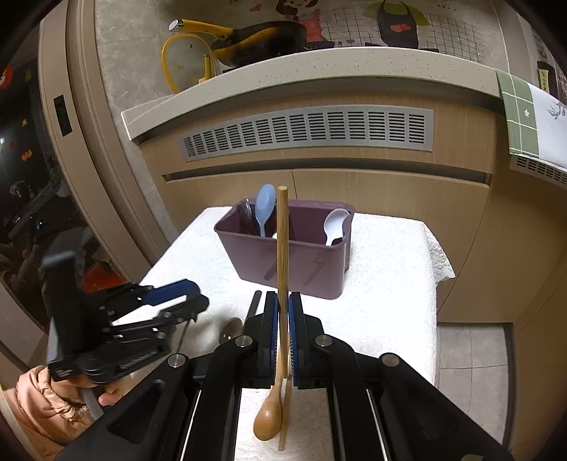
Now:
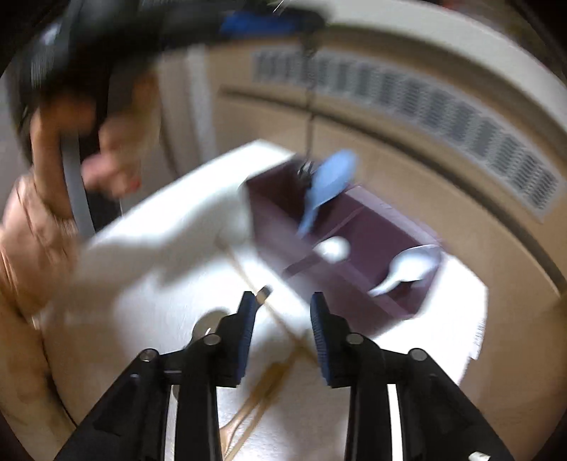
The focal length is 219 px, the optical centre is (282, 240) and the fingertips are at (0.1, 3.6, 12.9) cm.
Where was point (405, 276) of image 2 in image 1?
[336, 236]
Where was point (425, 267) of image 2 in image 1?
[343, 222]
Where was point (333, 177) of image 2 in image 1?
[266, 201]
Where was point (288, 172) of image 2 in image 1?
[240, 210]
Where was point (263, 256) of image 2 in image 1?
[244, 276]
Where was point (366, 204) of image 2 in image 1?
[291, 204]
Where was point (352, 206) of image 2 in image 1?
[285, 211]
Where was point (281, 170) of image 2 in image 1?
[234, 211]
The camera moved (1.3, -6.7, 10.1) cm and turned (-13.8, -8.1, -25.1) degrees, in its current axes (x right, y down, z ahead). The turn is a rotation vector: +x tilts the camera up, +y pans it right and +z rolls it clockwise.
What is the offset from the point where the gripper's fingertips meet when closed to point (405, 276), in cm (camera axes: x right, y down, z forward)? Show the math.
In image 1: (336, 236)
Lens distortion: too large to triangulate
Estimated depth ~ 17.1 cm
Right of the camera ~ 11.1 cm
Down from the camera ~ 3.2 cm
Offset = (right, down, depth) - fingertips = (11.1, 3.2, 17.1) - (0.1, 3.6, 12.9) = (11.0, -0.4, 4.2) cm
Between the fingers? no
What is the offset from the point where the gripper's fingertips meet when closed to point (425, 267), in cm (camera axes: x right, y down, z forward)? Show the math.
In image 1: (343, 222)
Lens distortion: too large to triangulate
Estimated depth ~ 15.9 cm
Right of the camera ~ 12.4 cm
Down from the camera ~ 2.3 cm
Offset = (right, down, depth) - fingertips = (12.4, 2.3, 15.9) - (0.1, 3.6, 12.9) = (12.3, -1.3, 3.0) cm
Between the fingers? no
